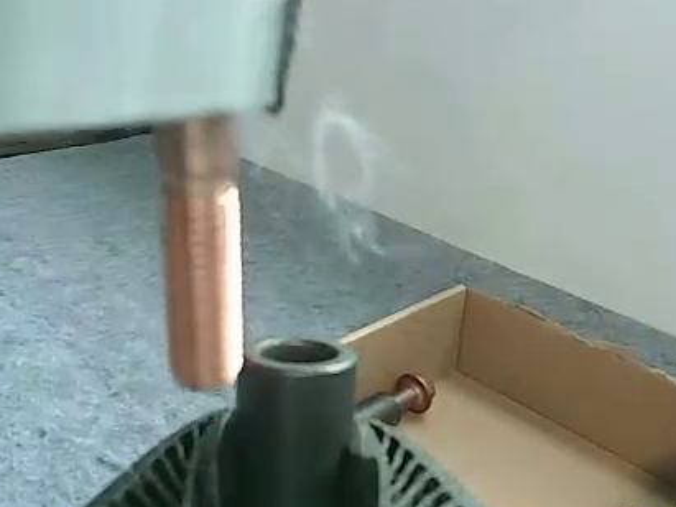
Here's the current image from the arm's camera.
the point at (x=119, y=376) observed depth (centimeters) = 37.4
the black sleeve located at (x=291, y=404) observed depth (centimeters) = 10.7
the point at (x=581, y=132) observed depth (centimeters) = 47.9
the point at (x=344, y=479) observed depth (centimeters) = 11.3
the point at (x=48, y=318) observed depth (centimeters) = 41.8
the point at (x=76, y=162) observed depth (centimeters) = 67.0
